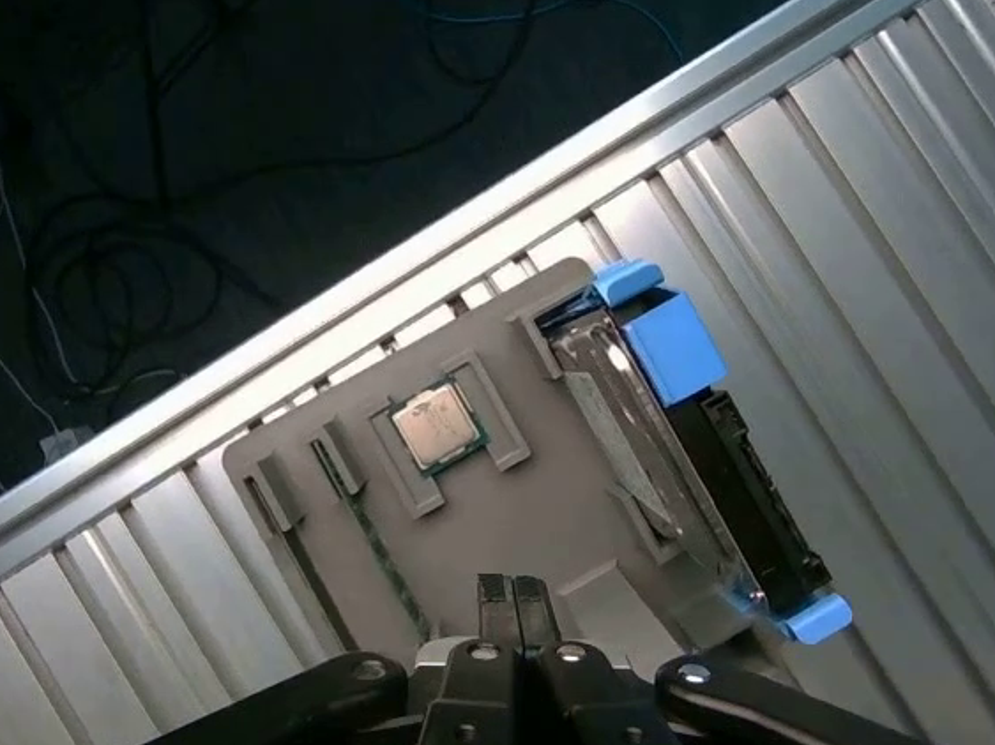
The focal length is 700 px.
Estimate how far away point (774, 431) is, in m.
0.348
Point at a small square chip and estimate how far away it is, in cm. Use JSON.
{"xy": [439, 429], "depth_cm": 33.2}
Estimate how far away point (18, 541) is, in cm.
35.5
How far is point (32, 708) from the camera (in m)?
0.349
